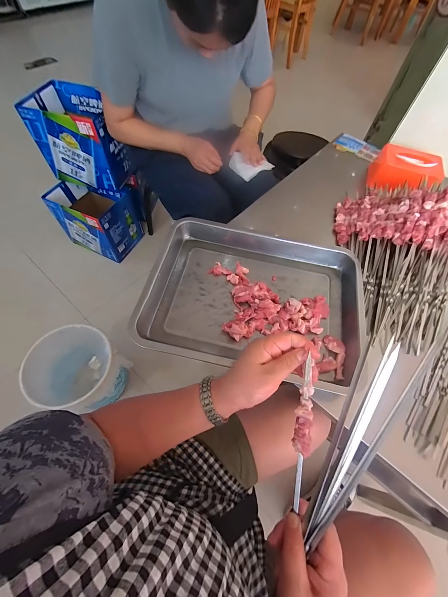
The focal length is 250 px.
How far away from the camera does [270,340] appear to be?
0.302 meters

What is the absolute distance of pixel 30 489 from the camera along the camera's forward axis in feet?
0.493

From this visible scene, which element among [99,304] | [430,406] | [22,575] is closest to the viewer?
[22,575]

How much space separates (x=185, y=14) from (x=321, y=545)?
2.825ft

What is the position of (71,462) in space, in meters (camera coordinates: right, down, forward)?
(-0.120, 0.129, 0.194)

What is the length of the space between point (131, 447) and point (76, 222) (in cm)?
102.4

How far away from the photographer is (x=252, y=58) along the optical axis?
28.65 inches

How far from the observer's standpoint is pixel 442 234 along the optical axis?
1.530ft

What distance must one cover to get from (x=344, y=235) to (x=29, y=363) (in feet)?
2.897

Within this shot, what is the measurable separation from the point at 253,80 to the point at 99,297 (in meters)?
0.987

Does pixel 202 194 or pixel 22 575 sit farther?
pixel 202 194

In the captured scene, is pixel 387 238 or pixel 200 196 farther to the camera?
pixel 200 196

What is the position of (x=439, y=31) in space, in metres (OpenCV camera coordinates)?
(0.805, -0.998, 0.915)

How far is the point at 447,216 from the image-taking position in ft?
1.537

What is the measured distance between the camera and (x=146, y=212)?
3.896 ft

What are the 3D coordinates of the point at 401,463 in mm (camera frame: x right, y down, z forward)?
(270, 252, 375)

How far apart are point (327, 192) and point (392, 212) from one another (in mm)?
168

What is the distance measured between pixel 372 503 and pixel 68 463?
0.912 metres

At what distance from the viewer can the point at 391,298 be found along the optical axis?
0.459 metres

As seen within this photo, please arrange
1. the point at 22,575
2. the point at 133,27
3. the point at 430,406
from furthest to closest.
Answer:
the point at 133,27, the point at 430,406, the point at 22,575

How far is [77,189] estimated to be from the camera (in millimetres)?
1097

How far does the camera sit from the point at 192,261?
50.5 cm

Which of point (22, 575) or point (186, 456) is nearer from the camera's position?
point (22, 575)
